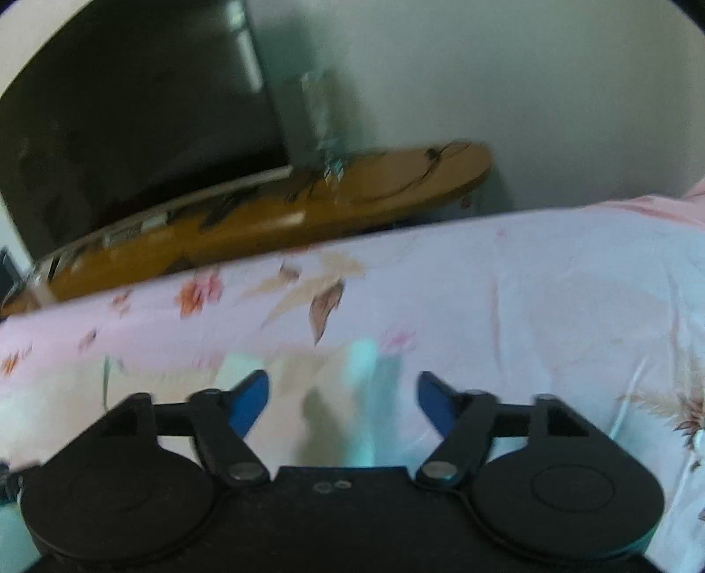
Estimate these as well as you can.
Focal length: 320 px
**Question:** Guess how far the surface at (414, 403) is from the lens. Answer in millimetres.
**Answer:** 188 mm

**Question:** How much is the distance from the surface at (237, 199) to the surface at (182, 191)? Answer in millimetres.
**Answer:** 160 mm

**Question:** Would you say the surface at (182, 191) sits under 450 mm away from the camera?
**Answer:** No

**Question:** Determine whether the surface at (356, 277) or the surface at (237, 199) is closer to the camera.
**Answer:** The surface at (356, 277)

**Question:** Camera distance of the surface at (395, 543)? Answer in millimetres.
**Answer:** 40 mm

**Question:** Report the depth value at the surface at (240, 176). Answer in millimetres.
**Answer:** 748 mm

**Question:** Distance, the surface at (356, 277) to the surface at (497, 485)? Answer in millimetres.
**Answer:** 256 mm

